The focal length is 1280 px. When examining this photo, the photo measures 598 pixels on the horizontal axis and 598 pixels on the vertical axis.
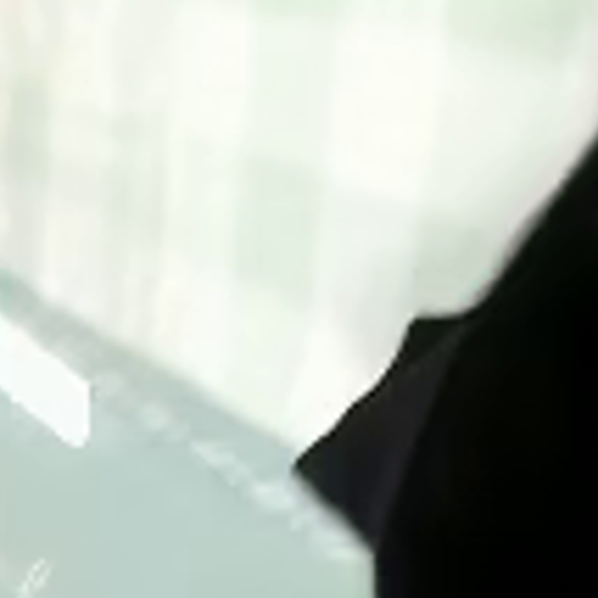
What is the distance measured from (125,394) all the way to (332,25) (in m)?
0.166

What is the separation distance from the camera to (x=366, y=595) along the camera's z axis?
0.336 metres

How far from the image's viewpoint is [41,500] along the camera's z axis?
510 mm

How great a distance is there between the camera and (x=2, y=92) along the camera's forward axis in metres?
0.511

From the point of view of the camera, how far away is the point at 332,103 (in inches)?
13.13

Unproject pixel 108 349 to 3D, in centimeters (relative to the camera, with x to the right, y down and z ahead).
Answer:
(-6.7, 1.8, 45.0)

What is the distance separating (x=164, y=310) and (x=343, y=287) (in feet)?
0.318

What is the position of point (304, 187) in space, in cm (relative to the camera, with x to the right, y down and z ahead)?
(0.1, -3.0, 34.6)

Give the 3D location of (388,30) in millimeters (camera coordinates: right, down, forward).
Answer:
(21, -64, 313)

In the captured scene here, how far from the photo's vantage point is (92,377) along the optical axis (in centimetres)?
46.3

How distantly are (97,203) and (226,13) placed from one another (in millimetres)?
104

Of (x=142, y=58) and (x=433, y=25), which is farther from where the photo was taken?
(x=142, y=58)

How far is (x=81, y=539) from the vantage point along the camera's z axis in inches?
18.95

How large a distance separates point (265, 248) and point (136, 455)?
11.1 cm

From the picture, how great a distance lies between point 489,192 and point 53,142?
0.230 m

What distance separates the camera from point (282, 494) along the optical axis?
1.197 feet

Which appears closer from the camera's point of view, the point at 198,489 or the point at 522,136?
the point at 522,136

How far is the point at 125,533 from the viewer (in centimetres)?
45.1

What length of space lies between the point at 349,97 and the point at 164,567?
0.600 ft

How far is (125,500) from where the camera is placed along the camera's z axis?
449 mm
